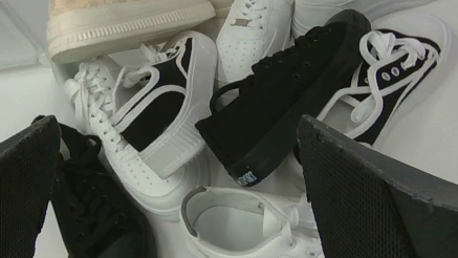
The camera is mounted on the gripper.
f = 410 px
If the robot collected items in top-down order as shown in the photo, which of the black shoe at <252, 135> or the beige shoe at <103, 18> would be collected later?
the black shoe
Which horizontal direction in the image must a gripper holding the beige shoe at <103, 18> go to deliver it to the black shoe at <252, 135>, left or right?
right
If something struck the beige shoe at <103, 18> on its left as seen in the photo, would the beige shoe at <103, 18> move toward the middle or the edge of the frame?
the middle
